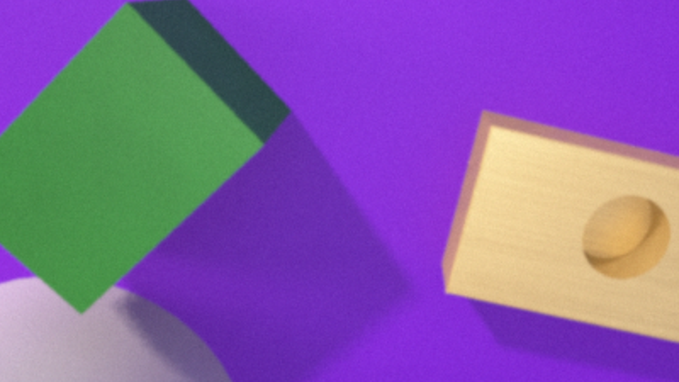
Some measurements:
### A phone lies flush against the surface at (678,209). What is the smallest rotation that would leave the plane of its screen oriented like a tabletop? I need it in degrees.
About 0°

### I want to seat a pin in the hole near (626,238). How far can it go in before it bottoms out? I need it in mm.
About 15 millimetres

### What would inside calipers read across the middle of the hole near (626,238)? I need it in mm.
About 22 millimetres

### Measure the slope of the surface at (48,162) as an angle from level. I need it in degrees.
About 0°

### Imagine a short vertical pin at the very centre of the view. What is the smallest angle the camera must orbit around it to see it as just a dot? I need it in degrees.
About 16°

